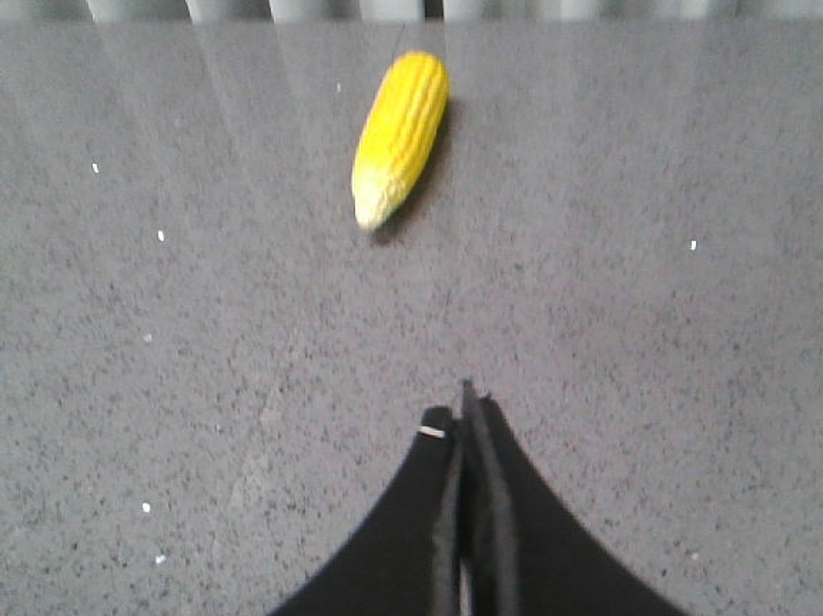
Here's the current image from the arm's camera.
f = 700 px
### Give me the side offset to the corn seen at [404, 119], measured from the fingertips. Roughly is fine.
Around 4 cm left.

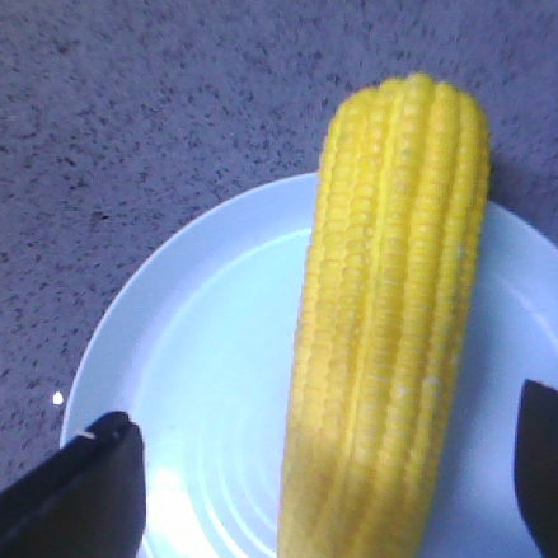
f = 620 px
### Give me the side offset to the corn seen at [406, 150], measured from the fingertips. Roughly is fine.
Around 2 cm right.

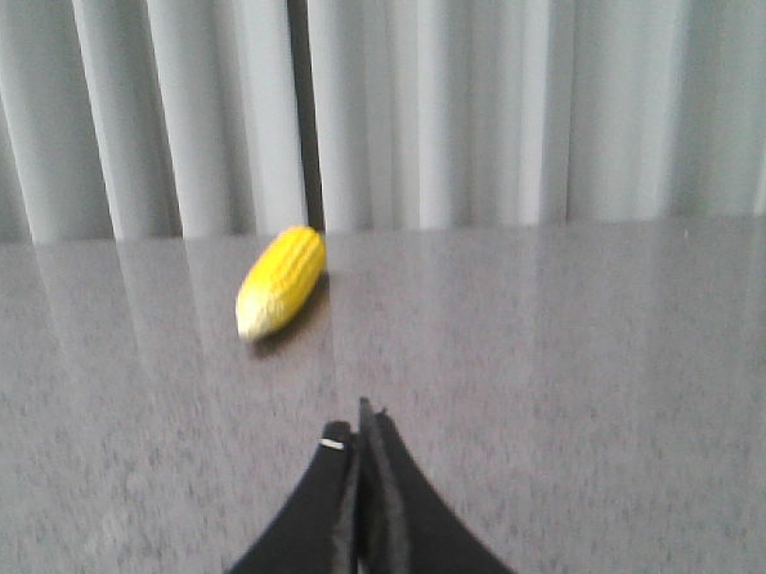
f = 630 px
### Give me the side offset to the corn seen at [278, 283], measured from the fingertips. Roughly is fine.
Around 6 cm left.

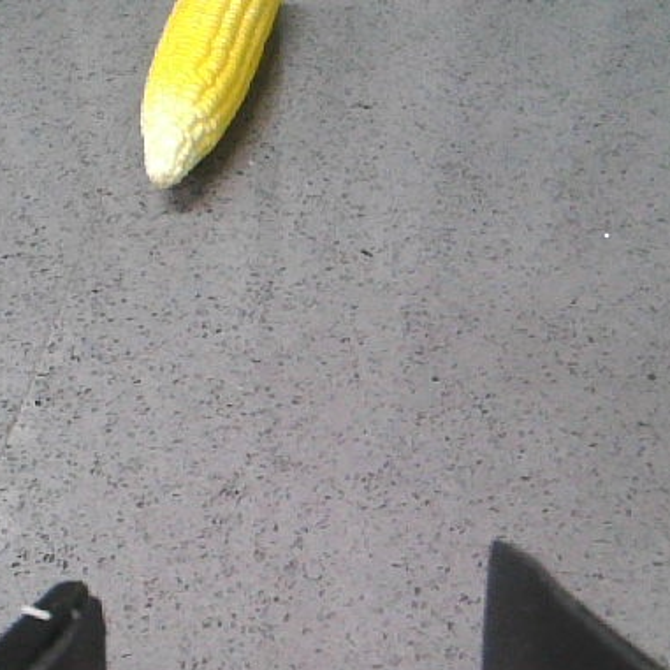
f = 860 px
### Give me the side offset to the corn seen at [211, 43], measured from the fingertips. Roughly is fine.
Around 4 cm left.

